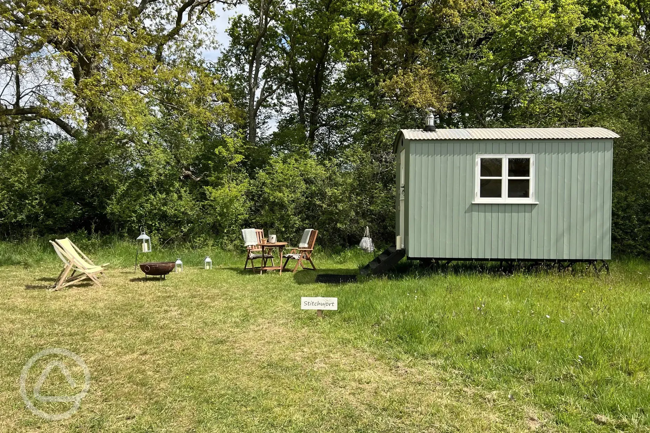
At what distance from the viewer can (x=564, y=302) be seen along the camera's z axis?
16.1ft

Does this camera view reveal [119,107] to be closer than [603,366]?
No

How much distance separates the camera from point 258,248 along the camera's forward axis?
31.0 ft

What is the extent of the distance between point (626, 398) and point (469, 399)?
108 cm

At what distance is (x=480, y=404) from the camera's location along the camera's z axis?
274 centimetres

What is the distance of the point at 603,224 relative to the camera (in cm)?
657

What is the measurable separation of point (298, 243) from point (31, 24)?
8.69m

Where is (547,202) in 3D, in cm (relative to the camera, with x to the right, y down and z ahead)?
(396, -26, 663)

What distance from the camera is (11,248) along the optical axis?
31.4 feet

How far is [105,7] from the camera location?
958 centimetres

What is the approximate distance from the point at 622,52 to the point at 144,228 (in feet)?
48.5

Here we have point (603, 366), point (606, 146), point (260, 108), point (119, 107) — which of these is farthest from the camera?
point (260, 108)

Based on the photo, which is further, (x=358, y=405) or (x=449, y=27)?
(x=449, y=27)

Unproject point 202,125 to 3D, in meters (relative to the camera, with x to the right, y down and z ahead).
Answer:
(-4.08, -3.02, 12.37)

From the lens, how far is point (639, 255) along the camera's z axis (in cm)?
928

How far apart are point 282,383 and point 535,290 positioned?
4225mm

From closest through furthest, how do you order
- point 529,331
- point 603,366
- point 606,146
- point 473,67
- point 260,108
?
point 603,366
point 529,331
point 606,146
point 473,67
point 260,108

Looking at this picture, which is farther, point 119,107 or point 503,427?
point 119,107

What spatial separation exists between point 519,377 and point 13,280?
8525 mm

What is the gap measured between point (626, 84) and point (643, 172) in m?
2.82

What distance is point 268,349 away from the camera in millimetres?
3803

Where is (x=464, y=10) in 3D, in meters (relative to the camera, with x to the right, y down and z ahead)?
(4.92, -7.28, 13.16)

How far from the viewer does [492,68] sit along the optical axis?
41.8ft
